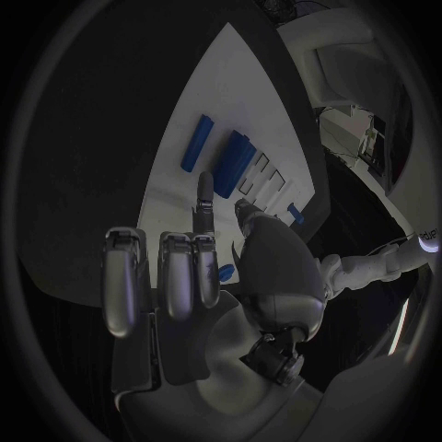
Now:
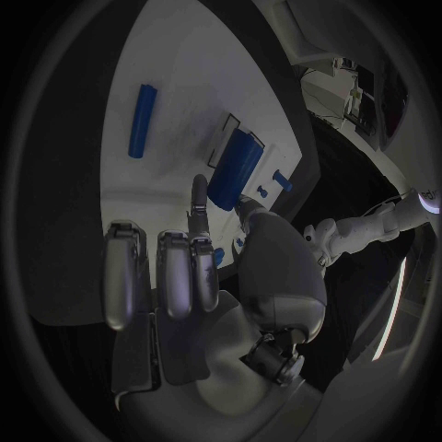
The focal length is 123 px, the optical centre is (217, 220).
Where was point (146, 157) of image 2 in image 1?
[195, 172]
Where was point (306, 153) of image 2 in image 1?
[318, 190]
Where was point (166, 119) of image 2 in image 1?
[214, 146]
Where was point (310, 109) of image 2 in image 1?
[326, 145]
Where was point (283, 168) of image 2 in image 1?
[297, 201]
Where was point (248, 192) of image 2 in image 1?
hidden
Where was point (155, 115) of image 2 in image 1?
[207, 141]
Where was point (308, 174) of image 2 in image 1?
[318, 209]
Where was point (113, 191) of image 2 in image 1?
[158, 192]
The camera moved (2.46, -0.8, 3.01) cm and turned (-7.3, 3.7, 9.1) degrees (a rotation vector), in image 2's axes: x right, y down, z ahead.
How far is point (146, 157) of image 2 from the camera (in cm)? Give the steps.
Same point in image 1: (195, 172)
Lens distortion: too large to triangulate
Depth by eye ≈ 10.7 cm
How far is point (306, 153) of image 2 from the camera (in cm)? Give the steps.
Same point in image 1: (318, 190)
Lens distortion: too large to triangulate
Depth by eye ≈ 28.5 cm
